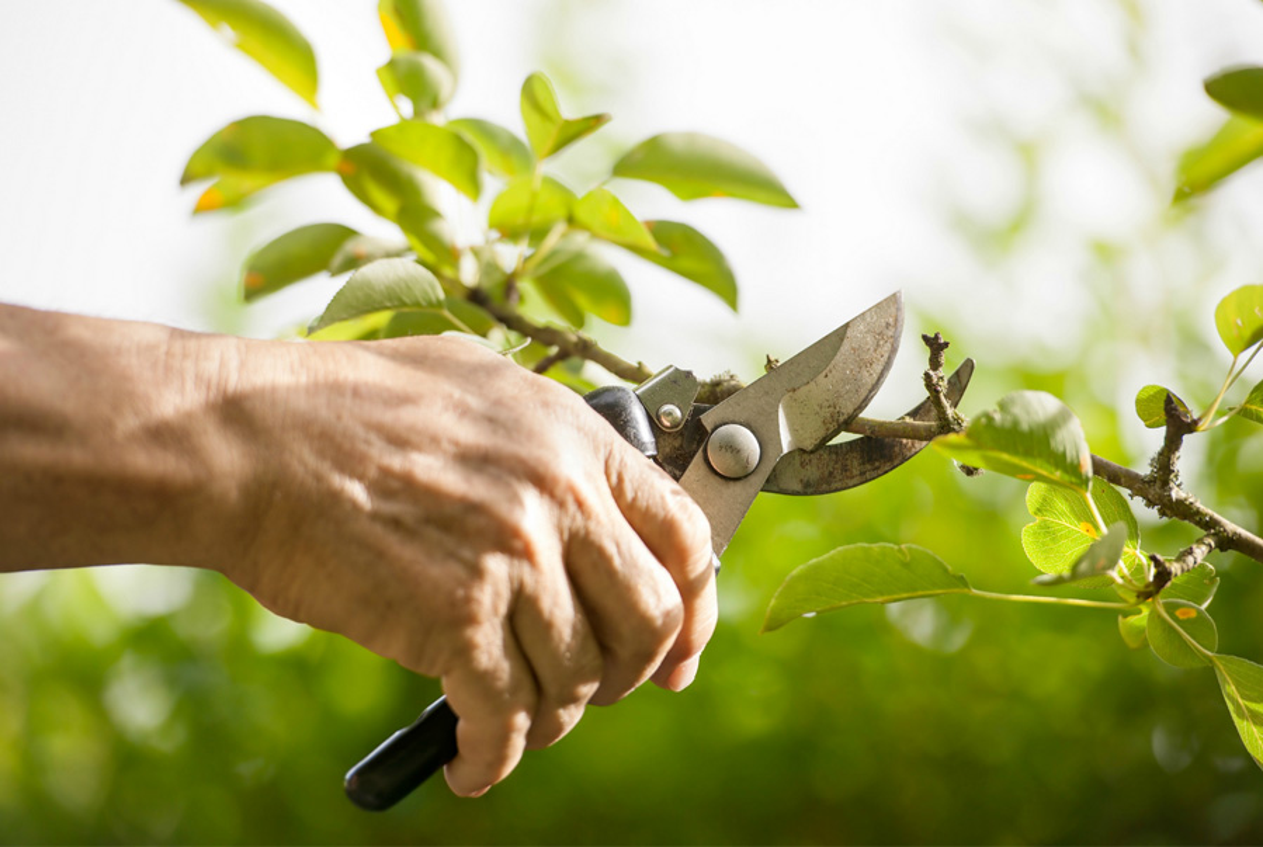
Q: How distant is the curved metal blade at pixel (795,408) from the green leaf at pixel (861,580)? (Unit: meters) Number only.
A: 0.061
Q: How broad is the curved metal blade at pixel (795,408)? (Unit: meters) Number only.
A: 0.026
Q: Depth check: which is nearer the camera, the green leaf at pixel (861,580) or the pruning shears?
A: green leaf
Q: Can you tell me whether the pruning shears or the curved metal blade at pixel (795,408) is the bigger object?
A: pruning shears
